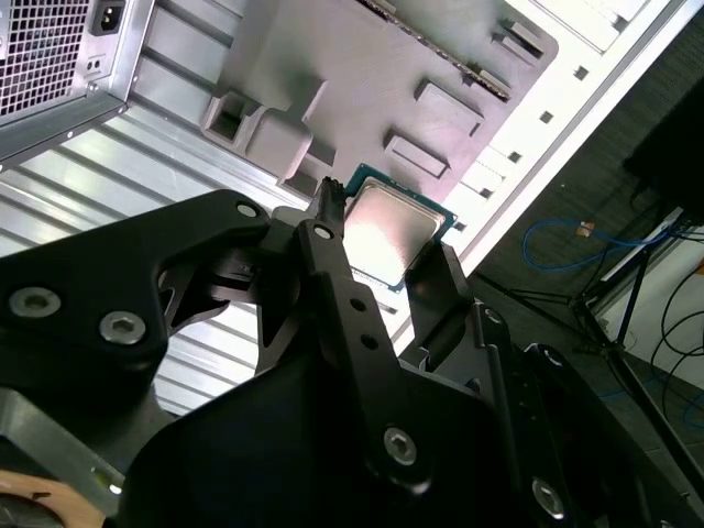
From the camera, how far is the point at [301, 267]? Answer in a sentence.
The distance between the lens and the point at [301, 267] is 10.2 centimeters.

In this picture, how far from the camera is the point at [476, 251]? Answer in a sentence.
Along the camera's viewing axis, the point at [476, 251] is 43.3 centimeters out.

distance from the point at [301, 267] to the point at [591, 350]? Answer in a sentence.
The actual distance between the point at [301, 267] and the point at [591, 350] is close to 176.4 centimeters.

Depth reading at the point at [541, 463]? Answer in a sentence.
The z-distance from the camera to the point at [541, 463] is 7.5 centimeters.

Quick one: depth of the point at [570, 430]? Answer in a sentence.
Relative to the camera, the point at [570, 430] sits at a depth of 10.2 centimeters.

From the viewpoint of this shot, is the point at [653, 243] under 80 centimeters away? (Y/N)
N

